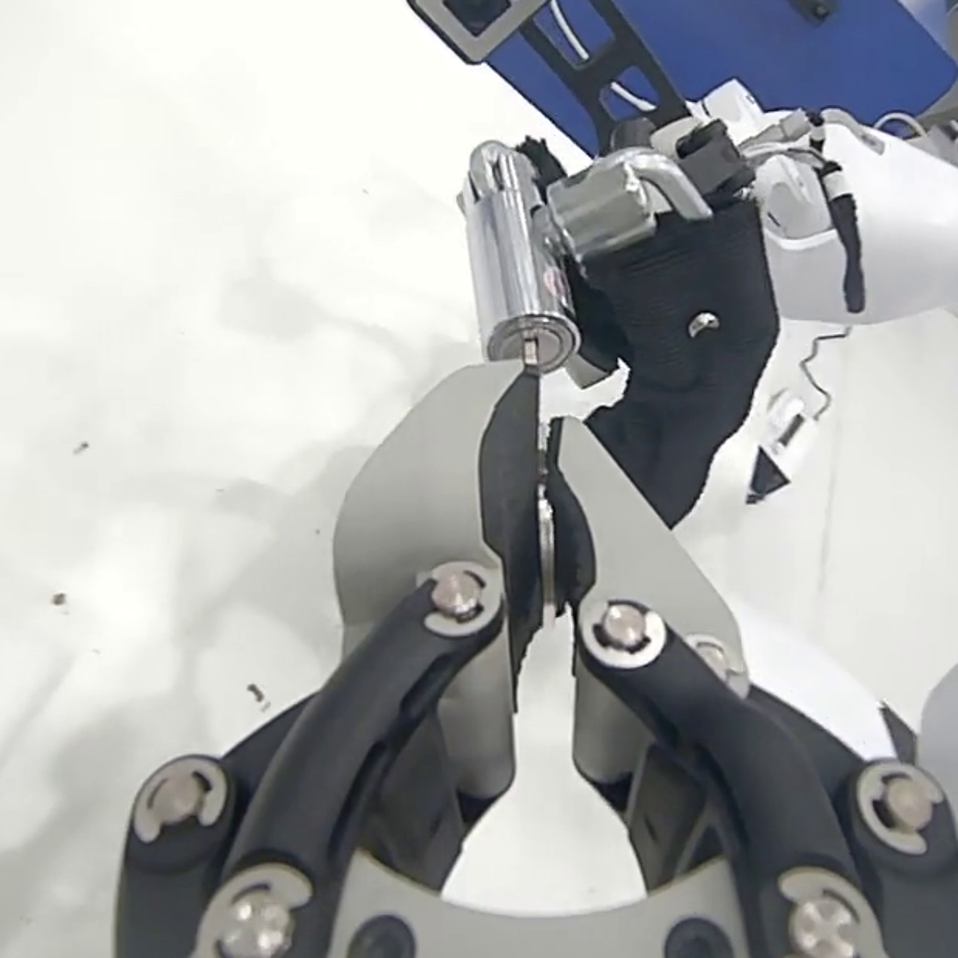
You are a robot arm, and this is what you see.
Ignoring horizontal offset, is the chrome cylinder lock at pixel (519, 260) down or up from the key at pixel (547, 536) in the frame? up
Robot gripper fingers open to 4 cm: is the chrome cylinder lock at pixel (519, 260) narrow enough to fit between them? yes
